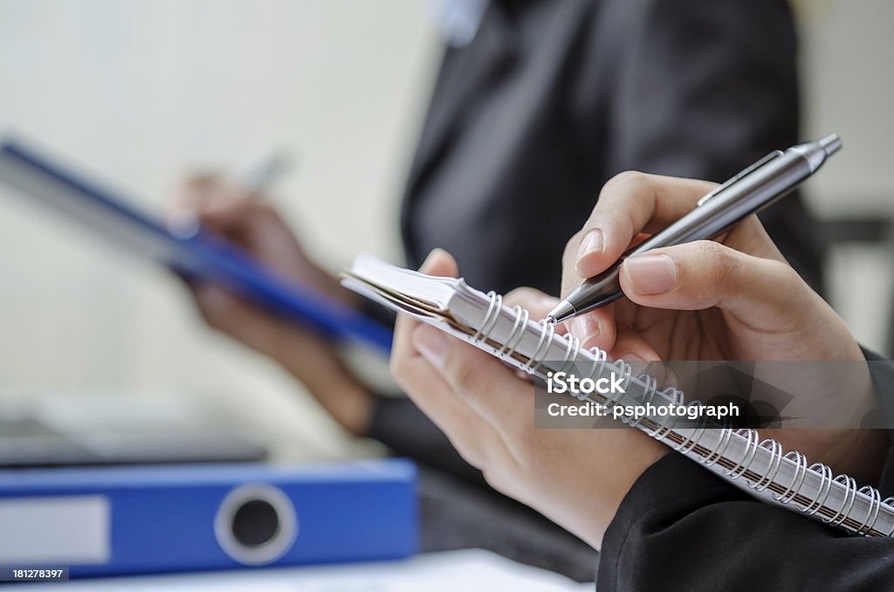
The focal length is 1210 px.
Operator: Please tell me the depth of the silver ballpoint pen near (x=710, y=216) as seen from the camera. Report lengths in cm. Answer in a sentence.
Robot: The silver ballpoint pen near (x=710, y=216) sits 46.9 centimetres from the camera.
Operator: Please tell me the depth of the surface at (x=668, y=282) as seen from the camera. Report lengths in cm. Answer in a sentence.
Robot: The depth at the surface at (x=668, y=282) is 44.1 centimetres.
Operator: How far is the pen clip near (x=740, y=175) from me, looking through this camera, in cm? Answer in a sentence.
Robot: Seen from the camera, the pen clip near (x=740, y=175) lies at a depth of 48.0 centimetres.
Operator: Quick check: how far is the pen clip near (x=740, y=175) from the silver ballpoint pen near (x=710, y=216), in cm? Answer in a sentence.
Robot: The pen clip near (x=740, y=175) and the silver ballpoint pen near (x=710, y=216) are 2.5 centimetres apart.
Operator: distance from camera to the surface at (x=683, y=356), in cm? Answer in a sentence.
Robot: In camera coordinates, the surface at (x=683, y=356) has a depth of 48.3 centimetres.
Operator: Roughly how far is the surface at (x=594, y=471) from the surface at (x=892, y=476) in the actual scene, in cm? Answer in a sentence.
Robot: distance from the surface at (x=594, y=471) to the surface at (x=892, y=476) is roughly 12.2 centimetres
